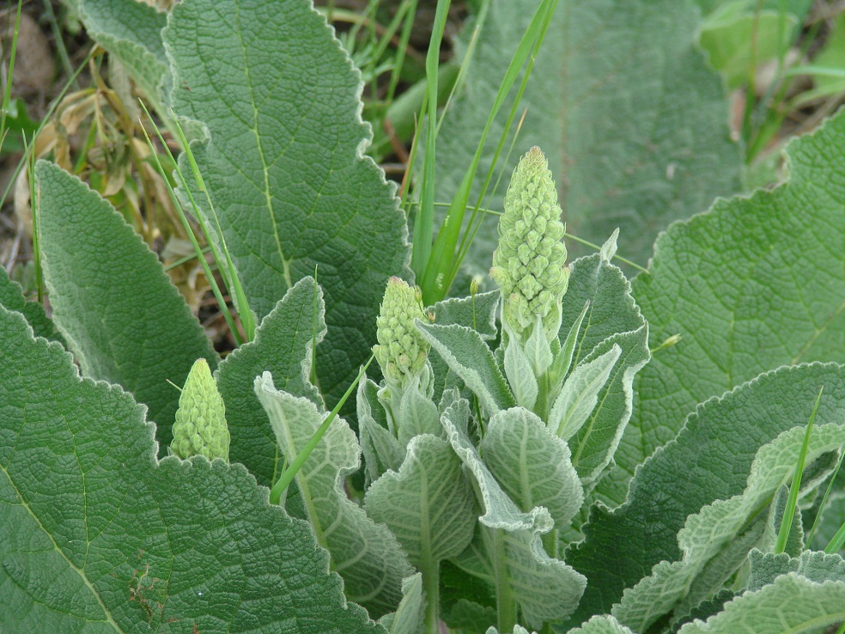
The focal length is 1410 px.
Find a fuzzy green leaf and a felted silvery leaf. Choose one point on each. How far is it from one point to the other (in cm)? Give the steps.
Fuzzy green leaf: pixel (115, 297), depth ~ 69.9 cm
Felted silvery leaf: pixel (332, 502), depth ~ 63.4 cm
Difference in the image plane ~ 14.6 cm
Depth difference = 69.9 - 63.4 = 6.5 cm
Distance = sqrt(difference in the image plane**2 + depth difference**2) = sqrt(14.6**2 + 6.5**2) = 16.0 cm
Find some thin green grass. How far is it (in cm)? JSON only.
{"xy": [188, 225], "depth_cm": 66.8}
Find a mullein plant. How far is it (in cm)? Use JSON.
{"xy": [531, 412], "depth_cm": 58.2}
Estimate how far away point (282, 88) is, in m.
0.73
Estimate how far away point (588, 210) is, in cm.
92.5
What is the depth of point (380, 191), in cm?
72.3
